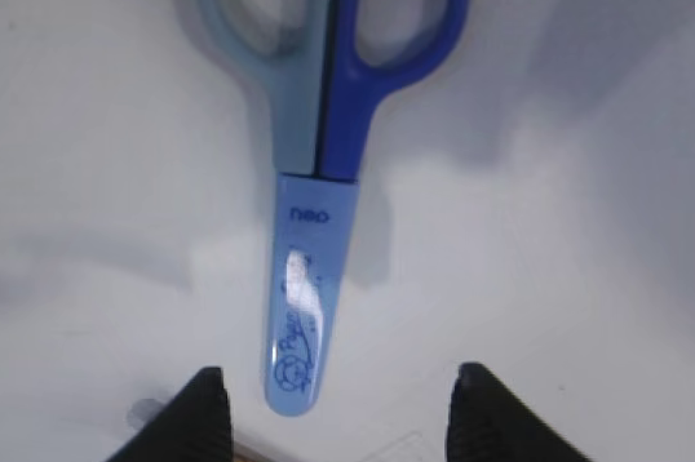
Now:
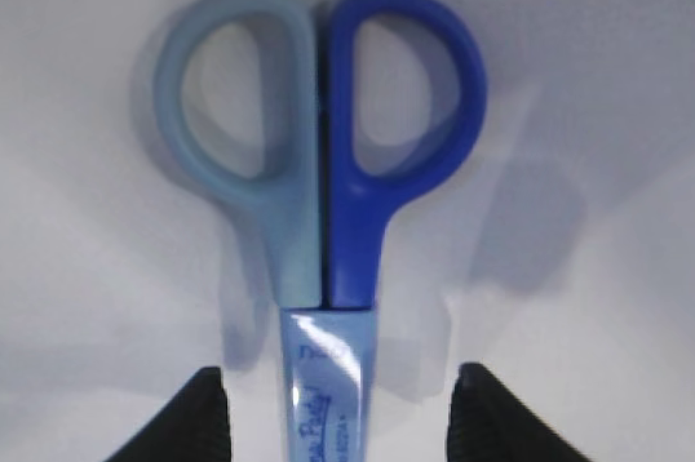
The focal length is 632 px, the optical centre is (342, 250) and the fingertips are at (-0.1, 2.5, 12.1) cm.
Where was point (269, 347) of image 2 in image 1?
[264, 207]
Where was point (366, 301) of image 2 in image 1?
[350, 175]
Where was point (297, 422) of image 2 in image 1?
[280, 278]
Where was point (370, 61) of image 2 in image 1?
out of view
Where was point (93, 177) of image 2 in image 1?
[132, 33]
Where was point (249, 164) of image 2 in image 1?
[266, 42]
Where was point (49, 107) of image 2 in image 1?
out of view
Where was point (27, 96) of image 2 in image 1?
out of view
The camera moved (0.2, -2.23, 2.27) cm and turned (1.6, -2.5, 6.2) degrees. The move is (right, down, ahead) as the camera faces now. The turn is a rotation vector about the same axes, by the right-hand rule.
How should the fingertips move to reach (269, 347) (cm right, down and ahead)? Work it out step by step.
In image 1: (264, 207)
Lens distortion: small
Without the rotation = (264, 207) rotated by (-1.6, 2.5, -6.2) degrees = (289, 232)
Shift in y = 232 - 347 = -115 px
Pixels from centre = 232 - 250 = -18 px
Depth = (focal length * move down - pixels from centre * move ahead) / shift = (632 * (-2.23) - (-18) * 2.27) / (-115) = (-1409.36 - (-40.86)) / (-115) = -1368.5 / (-115) = 11.9 cm
Right of the camera = (x - centre x) * depth / focal length = (269 - 342) * 11.9 / 632 = -1.4 cm
Down from the camera = (y - centre y) * depth / focal length = (347 - 250) * 11.9 / 632 = 1.8 cm
From the fingertips = (right, down, depth) - fingertips = (-1.4, 1.8, 11.9) - (-0.1, 2.5, 12.1) = (-1.3, -0.7, -0.2) cm
If I closed now, would that point be between the fingertips? yes
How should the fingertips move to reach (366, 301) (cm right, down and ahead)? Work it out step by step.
In image 1: (350, 175)
Lens distortion: small
Without the rotation = (350, 175) rotated by (-1.6, 2.5, -6.2) degrees = (370, 191)
Shift in y = 191 - 301 = -110 px
Pixels from centre = 191 - 250 = -59 px
Depth = (focal length * move down - pixels from centre * move ahead) / shift = (632 * (-2.23) - (-59) * 2.27) / (-110) = (-1409.36 - (-133.93)) / (-110) = -1275.43 / (-110) = 11.6 cm
Right of the camera = (x - centre x) * depth / focal length = (366 - 342) * 11.6 / 632 = 0.4 cm
Down from the camera = (y - centre y) * depth / focal length = (301 - 250) * 11.6 / 632 = 0.9 cm
From the fingertips = (right, down, depth) - fingertips = (0.4, 0.9, 11.6) - (-0.1, 2.5, 12.1) = (0.5, -1.6, -0.5) cm
If I closed now, would that point be between the fingertips? maybe
